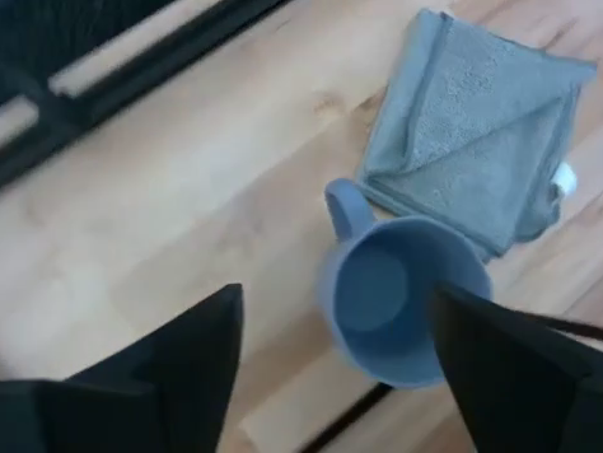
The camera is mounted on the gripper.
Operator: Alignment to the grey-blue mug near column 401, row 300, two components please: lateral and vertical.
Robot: Right 7 centimeters and down 10 centimeters.
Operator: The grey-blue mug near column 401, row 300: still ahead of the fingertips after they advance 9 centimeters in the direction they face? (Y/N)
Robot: Y.
